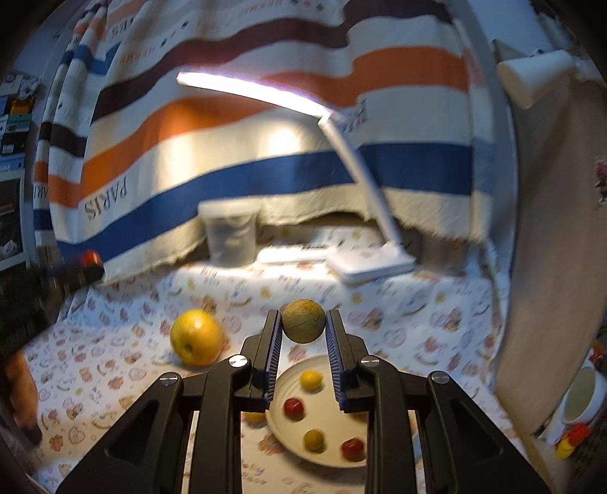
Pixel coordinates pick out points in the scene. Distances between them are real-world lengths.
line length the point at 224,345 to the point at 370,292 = 26 cm
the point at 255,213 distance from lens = 36 cm
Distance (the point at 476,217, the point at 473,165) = 6 cm
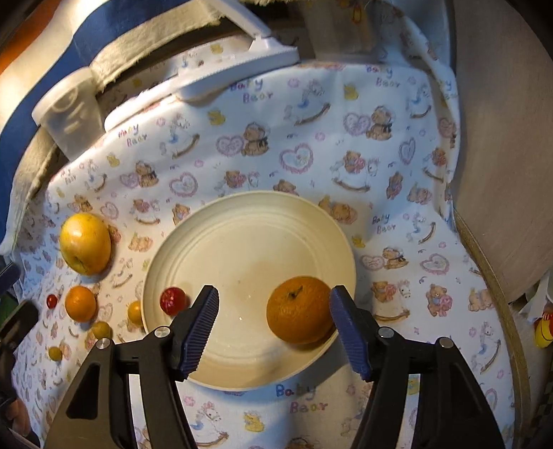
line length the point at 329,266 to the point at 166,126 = 20 cm
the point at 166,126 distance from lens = 18 cm
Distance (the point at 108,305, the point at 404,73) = 43 cm
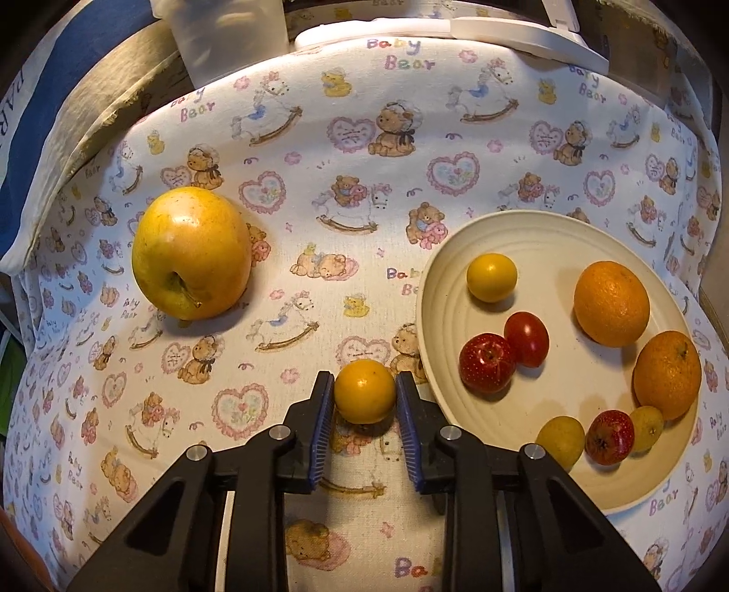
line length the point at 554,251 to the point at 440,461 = 17 cm
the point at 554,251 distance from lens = 16 cm
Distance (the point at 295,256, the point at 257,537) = 19 cm
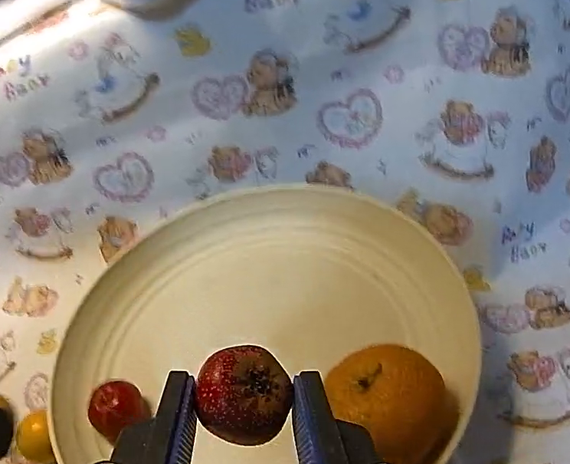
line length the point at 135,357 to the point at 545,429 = 20 cm
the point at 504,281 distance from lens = 25 cm
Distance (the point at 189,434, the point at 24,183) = 21 cm
